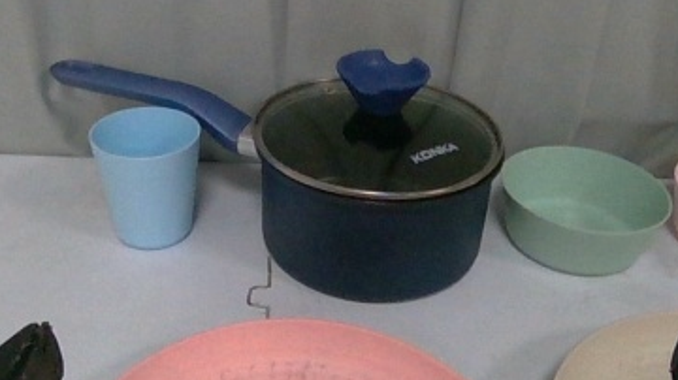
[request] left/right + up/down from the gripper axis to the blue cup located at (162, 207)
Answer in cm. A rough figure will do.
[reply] Left 9cm, down 22cm.
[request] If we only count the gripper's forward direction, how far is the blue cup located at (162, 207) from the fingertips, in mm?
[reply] ~370mm.
